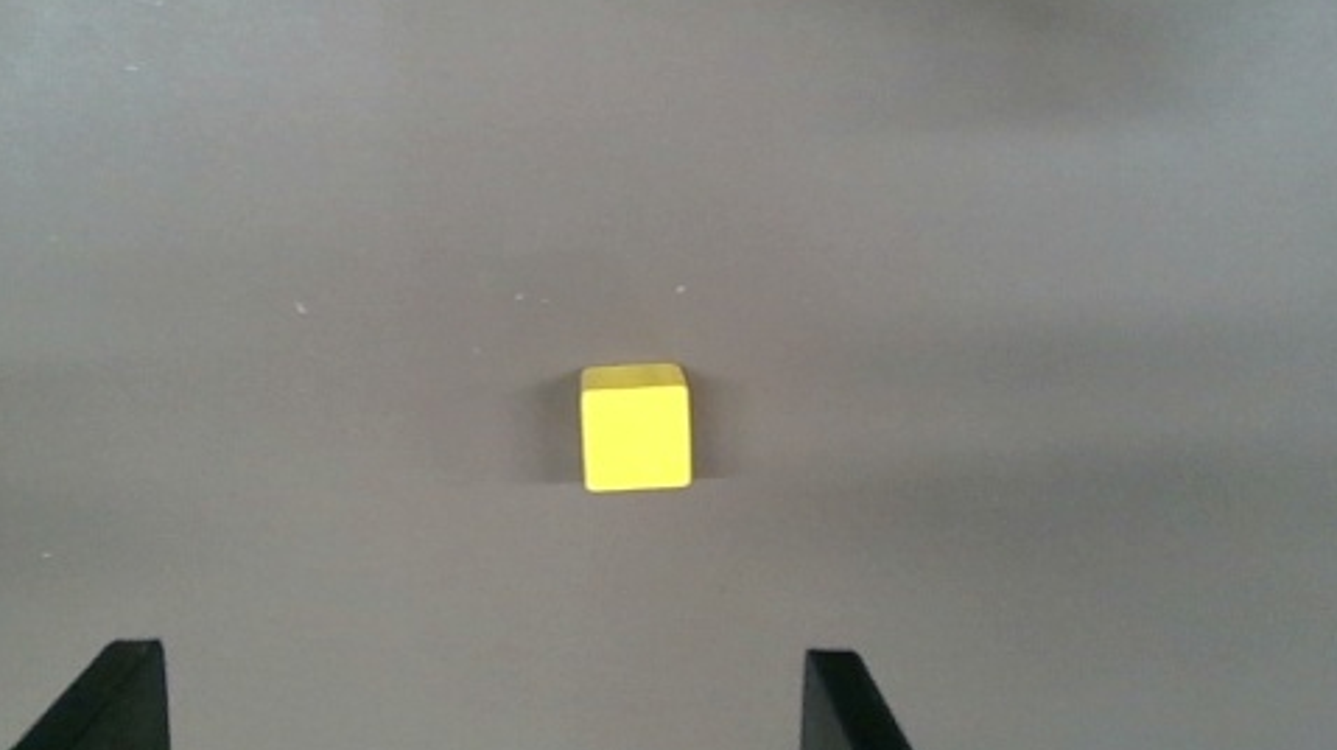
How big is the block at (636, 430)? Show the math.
Real size ≈ 6.0 cm
Edges: (636, 365), (636, 491)
Size in pixels = 491 − 365 = 126 px
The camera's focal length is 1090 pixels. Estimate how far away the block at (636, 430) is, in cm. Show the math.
Depth = focal length × real size ÷ size in pixels = 1090 × 6.0 ÷ 126 = 51.9 cm
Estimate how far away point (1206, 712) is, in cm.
56.6
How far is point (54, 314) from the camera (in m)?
0.553
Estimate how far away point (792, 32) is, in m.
0.520
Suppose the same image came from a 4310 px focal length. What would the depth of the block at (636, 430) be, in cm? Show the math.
Depth = focal length × real size ÷ size in pixels = 4310 × 6.0 ÷ 126 = 205.2 cm
